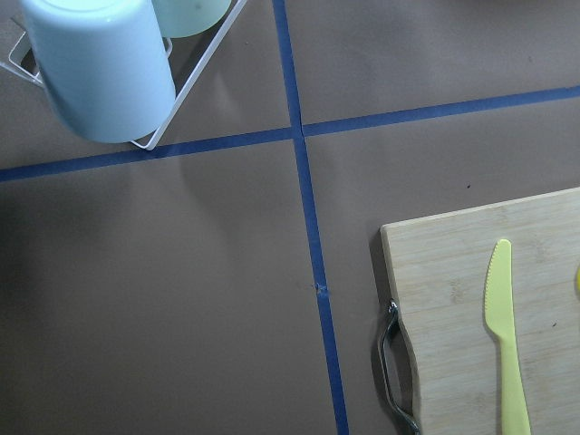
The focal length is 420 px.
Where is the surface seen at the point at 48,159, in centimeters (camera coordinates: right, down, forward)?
(-20.0, -5.0, 34.8)

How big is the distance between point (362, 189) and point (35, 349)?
0.30 metres

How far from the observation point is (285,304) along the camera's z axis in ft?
1.16

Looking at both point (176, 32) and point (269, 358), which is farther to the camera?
point (269, 358)

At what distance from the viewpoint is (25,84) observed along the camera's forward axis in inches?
13.70

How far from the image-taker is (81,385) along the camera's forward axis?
348 mm

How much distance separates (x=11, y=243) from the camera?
347 millimetres

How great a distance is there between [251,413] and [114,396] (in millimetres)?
114

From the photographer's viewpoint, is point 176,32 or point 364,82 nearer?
point 176,32

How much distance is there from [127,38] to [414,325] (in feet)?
0.94

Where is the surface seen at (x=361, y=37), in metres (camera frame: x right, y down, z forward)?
(0.060, -0.154, 0.356)

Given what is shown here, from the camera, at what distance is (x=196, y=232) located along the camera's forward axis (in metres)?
0.35

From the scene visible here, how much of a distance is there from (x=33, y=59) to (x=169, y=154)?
0.14 meters

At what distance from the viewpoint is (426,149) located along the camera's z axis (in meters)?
0.36

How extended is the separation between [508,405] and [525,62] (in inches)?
11.43

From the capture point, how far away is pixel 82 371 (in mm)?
348

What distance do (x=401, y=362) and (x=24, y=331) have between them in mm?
315

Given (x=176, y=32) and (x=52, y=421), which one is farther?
(x=52, y=421)

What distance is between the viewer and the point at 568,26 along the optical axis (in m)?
0.36

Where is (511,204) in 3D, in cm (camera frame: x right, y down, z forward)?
(18.2, -1.3, 34.6)

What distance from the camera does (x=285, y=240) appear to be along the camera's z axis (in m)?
0.35
